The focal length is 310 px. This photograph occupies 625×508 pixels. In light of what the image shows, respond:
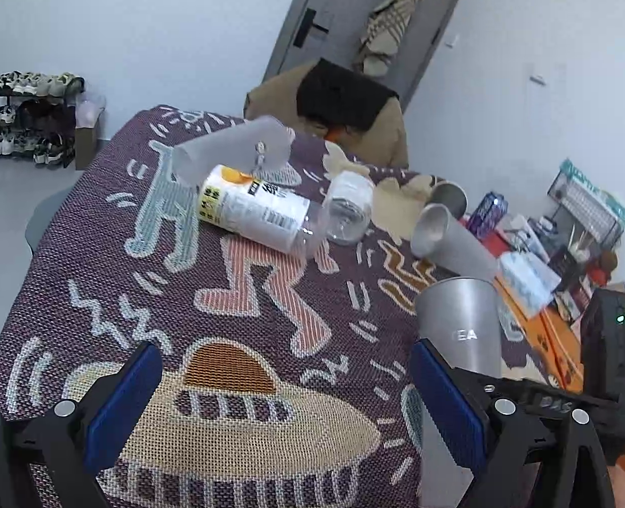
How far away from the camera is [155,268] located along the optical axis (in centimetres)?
25.1

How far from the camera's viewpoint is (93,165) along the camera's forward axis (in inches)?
11.11

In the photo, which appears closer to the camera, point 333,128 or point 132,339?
point 132,339

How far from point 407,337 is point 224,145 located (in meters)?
0.313

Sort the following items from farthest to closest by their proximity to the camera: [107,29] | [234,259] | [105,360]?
[107,29] → [234,259] → [105,360]

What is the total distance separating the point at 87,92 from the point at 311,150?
1.630 meters

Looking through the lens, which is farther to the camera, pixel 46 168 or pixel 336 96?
pixel 46 168

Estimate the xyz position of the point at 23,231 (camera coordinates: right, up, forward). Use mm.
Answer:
(-1288, 109, 935)

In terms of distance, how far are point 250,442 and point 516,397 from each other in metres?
0.174

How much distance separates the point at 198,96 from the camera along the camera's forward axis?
1498mm

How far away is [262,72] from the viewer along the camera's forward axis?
148.9cm

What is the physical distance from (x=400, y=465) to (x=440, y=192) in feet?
1.606

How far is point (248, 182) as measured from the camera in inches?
11.75

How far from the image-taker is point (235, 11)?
120.9cm

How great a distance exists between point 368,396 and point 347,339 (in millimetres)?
60

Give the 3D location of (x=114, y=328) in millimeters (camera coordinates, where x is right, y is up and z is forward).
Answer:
(-146, -56, 192)

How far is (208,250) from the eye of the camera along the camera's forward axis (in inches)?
11.62

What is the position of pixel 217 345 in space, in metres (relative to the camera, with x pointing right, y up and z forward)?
(-0.073, -0.071, 0.224)

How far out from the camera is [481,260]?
45.4 centimetres

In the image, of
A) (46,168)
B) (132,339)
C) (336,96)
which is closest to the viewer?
(132,339)

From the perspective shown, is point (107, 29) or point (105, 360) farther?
point (107, 29)

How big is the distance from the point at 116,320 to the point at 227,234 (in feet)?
0.514

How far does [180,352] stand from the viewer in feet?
0.675
